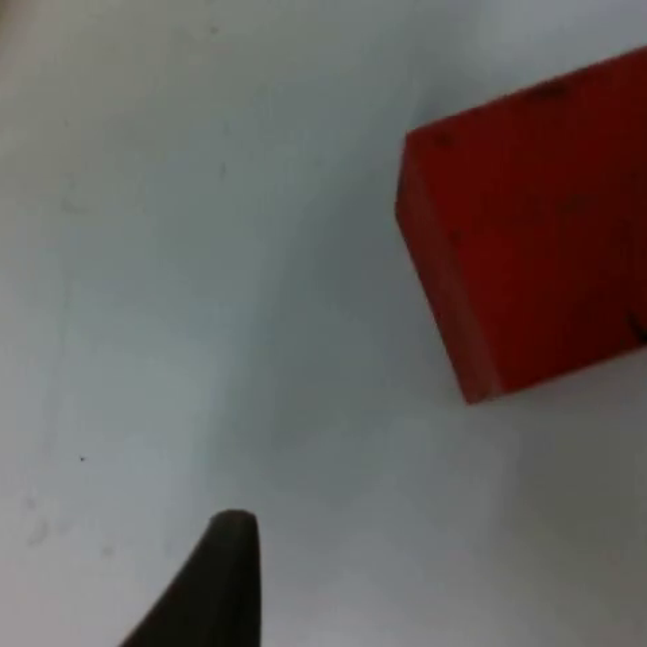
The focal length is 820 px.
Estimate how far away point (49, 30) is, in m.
0.209
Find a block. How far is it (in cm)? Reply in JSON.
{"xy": [565, 216], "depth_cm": 14.2}
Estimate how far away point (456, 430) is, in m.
0.186
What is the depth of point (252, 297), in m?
0.194
